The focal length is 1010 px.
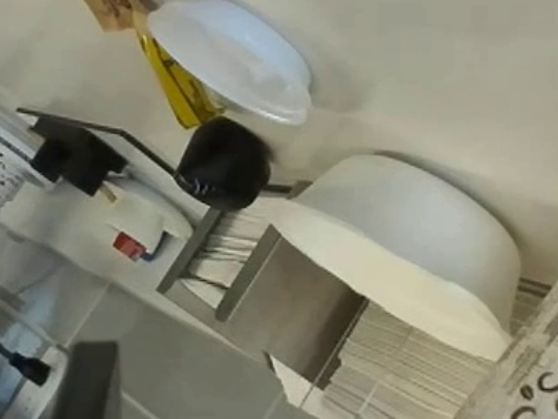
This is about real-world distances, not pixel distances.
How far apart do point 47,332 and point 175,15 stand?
770 millimetres

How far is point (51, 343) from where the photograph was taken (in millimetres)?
1171

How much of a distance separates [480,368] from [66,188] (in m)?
0.898

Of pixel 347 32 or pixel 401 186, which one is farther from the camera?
pixel 401 186

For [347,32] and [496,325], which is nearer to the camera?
[347,32]

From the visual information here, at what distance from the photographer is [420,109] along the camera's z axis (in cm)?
47.3

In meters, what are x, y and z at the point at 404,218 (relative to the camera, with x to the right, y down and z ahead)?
(0.059, 0.005, 0.484)

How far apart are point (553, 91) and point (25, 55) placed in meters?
0.611

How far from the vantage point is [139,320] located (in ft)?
3.520

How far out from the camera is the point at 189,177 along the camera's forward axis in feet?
2.136

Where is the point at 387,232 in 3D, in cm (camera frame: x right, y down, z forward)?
(5.1, 1.1, 48.5)

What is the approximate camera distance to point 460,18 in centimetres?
36.8

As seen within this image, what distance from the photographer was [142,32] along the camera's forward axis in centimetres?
56.8

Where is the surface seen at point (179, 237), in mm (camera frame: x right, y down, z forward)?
(-98, 28, 988)

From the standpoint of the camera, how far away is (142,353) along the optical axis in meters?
1.038

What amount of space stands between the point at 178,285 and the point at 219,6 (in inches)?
12.54

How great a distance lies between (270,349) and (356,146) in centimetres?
16.6

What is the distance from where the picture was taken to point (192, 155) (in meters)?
0.651

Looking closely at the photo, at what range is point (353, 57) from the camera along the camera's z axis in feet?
1.506

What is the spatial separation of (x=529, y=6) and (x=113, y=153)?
691mm
